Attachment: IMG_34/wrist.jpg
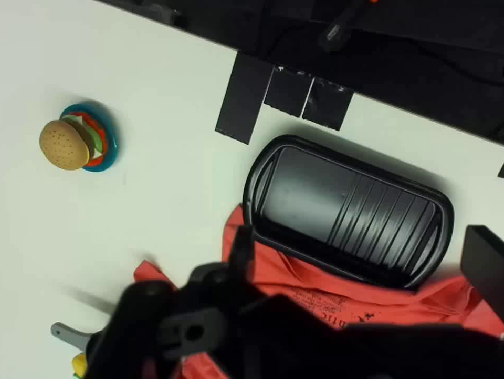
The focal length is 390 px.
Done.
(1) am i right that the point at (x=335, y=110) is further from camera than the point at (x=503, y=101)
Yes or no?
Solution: no
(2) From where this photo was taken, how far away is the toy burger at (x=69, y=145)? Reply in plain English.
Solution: Measured from the camera, the toy burger at (x=69, y=145) is 21.2 inches away.
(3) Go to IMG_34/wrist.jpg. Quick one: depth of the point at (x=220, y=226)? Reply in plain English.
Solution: In camera coordinates, the point at (x=220, y=226) has a depth of 22.3 inches.
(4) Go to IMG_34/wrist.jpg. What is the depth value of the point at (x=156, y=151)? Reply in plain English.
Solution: The photo places the point at (x=156, y=151) at a depth of 22.0 inches.
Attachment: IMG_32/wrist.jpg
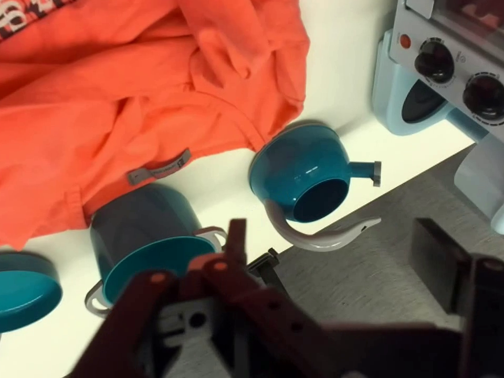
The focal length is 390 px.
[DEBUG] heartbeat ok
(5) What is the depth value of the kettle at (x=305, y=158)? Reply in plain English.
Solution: The range from the camera to the kettle at (x=305, y=158) is 16.3 inches.
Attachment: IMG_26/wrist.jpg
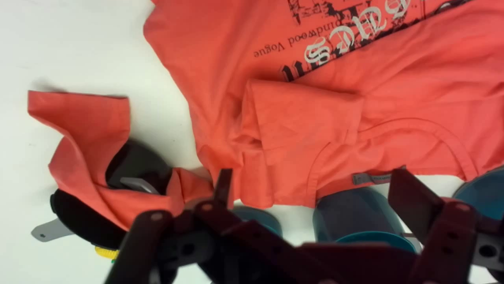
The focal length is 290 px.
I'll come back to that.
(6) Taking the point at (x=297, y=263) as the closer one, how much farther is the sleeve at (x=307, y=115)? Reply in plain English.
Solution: How much farther the sleeve at (x=307, y=115) is than the point at (x=297, y=263) from the camera: 8.9 inches.
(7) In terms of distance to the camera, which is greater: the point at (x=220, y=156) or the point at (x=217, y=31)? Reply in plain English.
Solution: Of the point at (x=220, y=156) and the point at (x=217, y=31), the camera is farther from the point at (x=220, y=156).
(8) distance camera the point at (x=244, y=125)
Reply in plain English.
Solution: The point at (x=244, y=125) appears at a camera distance of 12.7 inches.
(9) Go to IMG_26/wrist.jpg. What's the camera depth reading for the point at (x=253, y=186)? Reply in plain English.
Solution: From the lens, the point at (x=253, y=186) is about 14.8 inches away.
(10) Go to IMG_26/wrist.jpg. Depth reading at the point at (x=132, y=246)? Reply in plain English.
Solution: Relative to the camera, the point at (x=132, y=246) sits at a depth of 3.7 inches.
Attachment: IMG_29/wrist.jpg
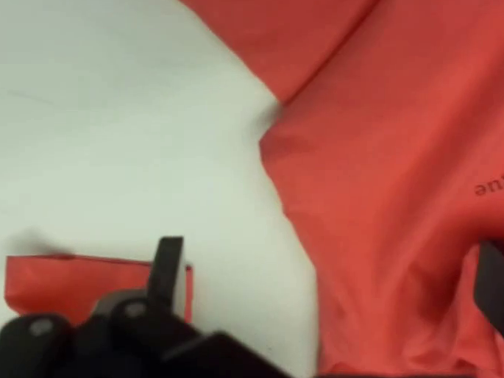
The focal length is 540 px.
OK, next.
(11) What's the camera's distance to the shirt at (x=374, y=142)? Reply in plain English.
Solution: The shirt at (x=374, y=142) lies at roughly 10.1 inches from the camera.
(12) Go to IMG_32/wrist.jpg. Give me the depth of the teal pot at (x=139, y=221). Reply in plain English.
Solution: Seen from the camera, the teal pot at (x=139, y=221) lies at a depth of 14.3 inches.
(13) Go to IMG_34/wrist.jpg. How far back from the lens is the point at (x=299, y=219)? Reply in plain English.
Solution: In camera coordinates, the point at (x=299, y=219) has a depth of 20.4 inches.
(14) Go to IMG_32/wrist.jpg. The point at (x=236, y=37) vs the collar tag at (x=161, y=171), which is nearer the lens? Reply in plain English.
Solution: Checking the point at (x=236, y=37) against the collar tag at (x=161, y=171), the one with less depth is the point at (x=236, y=37).
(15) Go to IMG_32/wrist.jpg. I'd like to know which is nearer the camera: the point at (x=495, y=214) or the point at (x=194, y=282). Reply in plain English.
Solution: Out of the point at (x=495, y=214) and the point at (x=194, y=282), closest to the camera is the point at (x=194, y=282).
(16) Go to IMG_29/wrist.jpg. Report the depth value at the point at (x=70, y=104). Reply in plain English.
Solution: The camera sees the point at (x=70, y=104) at a depth of 10.4 inches.
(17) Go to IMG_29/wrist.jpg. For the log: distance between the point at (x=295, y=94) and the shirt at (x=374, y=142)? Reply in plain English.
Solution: Measured point to point, the point at (x=295, y=94) and the shirt at (x=374, y=142) are 1.7 inches apart.
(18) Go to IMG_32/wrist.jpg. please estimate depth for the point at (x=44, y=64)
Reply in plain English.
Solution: Seen from the camera, the point at (x=44, y=64) lies at a depth of 10.4 inches.
